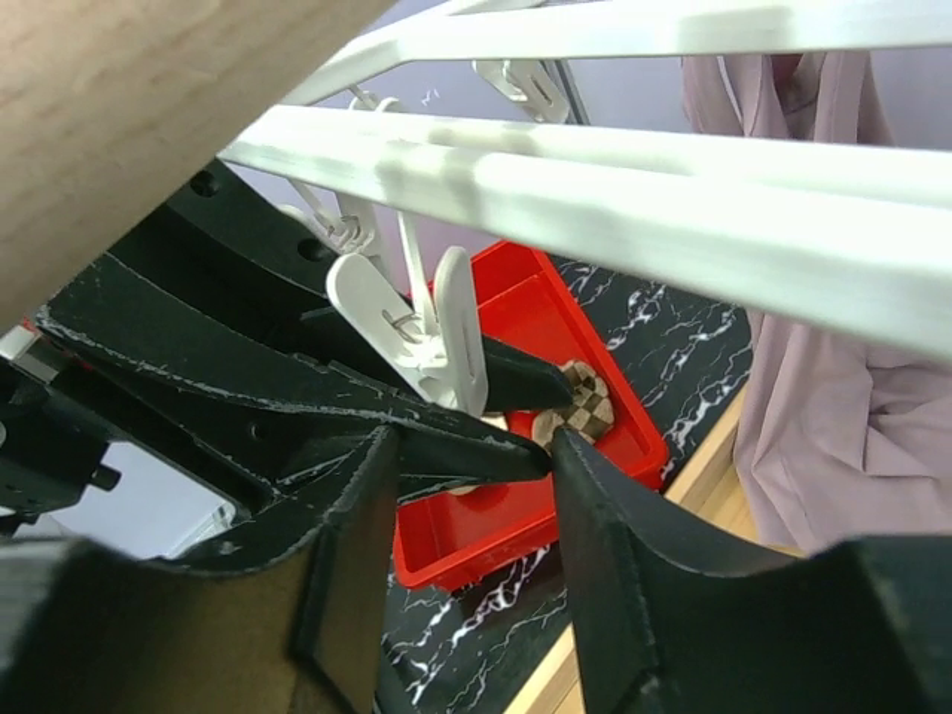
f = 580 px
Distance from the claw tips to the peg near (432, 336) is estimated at three centimetres.
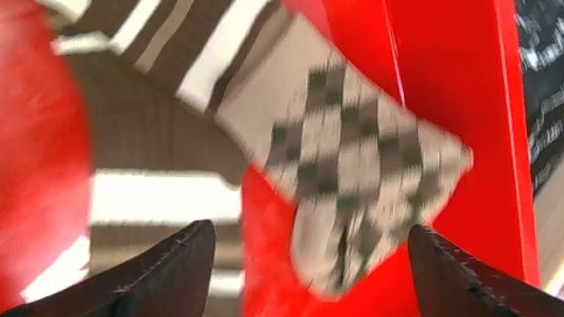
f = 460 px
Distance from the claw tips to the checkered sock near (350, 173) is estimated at nine centimetres.
